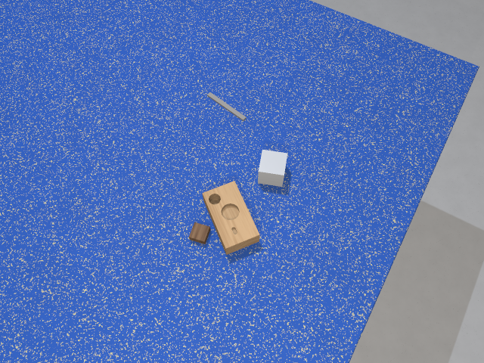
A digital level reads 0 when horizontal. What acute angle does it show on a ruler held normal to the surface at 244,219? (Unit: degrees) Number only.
90
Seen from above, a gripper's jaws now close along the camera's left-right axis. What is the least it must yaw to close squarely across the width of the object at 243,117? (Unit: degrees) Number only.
49
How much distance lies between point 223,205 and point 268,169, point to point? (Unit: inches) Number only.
4
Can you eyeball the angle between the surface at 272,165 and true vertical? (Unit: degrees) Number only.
90
